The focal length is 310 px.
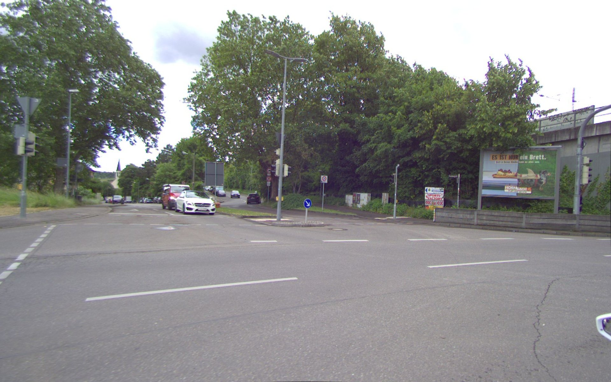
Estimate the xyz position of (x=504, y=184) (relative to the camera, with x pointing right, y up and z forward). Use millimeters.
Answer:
(11682, 524, 18579)

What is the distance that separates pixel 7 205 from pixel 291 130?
22.8 metres

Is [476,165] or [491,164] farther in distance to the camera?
[476,165]

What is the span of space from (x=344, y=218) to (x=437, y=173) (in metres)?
8.00

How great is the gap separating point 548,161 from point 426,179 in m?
6.93

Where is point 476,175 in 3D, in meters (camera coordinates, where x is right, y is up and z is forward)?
(10.33, 1.04, 19.20)

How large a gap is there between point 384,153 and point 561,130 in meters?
11.8

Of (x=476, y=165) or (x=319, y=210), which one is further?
(x=319, y=210)

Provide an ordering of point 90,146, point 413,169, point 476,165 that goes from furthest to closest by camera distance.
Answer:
point 90,146, point 413,169, point 476,165

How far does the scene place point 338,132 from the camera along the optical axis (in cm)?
3423

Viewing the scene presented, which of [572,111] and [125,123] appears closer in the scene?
[572,111]

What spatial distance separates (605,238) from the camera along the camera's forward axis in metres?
12.1

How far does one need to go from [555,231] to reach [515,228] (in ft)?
5.07

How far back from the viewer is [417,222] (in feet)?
55.8

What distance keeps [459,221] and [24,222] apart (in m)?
18.6

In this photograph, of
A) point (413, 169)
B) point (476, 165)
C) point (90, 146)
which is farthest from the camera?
point (90, 146)

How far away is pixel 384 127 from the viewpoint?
23.8 meters

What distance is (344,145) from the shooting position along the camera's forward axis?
107 feet

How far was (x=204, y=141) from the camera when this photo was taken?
34.0m

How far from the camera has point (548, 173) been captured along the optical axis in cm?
1768

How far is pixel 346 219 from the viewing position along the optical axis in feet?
58.2

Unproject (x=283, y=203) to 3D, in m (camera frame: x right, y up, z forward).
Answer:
(-2.36, -0.98, 30.56)

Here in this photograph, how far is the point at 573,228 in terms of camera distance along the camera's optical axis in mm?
15011
